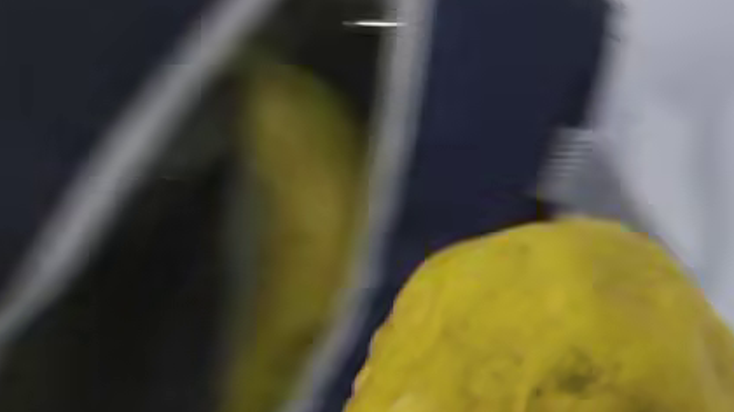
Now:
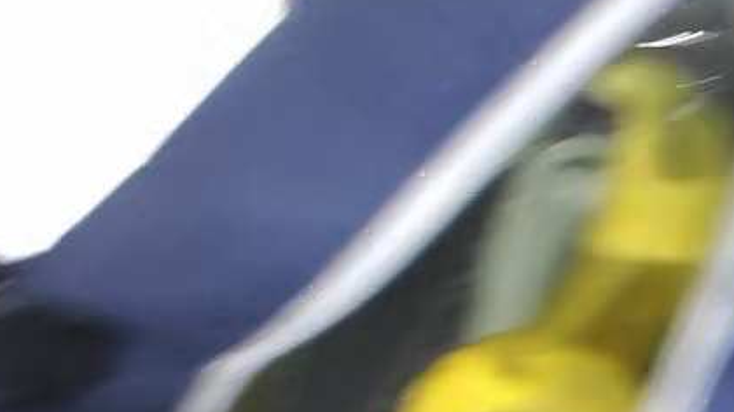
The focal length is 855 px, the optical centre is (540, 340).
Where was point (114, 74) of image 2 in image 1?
out of view
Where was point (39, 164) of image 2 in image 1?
out of view
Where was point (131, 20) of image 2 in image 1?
out of view
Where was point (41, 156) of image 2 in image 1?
out of view
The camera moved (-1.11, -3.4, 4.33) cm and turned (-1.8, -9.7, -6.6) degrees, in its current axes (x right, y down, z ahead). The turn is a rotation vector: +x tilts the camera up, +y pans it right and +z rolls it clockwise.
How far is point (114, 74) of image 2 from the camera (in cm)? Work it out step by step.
In image 1: out of view, so can't triangulate
Estimated depth ~ 45.6 cm
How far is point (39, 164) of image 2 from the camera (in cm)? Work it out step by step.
In image 1: out of view, so can't triangulate
Estimated depth ~ 46.5 cm
